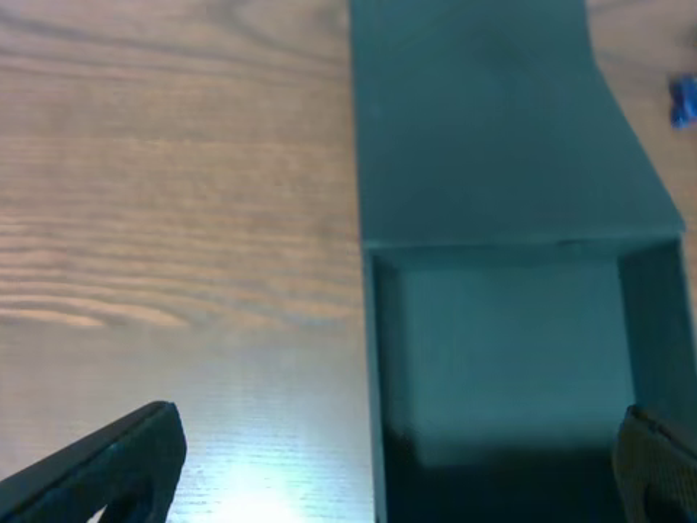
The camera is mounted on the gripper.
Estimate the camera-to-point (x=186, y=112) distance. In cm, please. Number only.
38.0
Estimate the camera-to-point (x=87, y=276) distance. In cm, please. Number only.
36.3
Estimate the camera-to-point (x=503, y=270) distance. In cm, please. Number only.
35.0
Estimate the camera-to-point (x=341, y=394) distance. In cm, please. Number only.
34.2
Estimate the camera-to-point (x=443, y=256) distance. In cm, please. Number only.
30.6
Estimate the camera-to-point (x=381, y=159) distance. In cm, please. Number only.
31.3
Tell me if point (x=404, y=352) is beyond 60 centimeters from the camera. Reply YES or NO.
NO
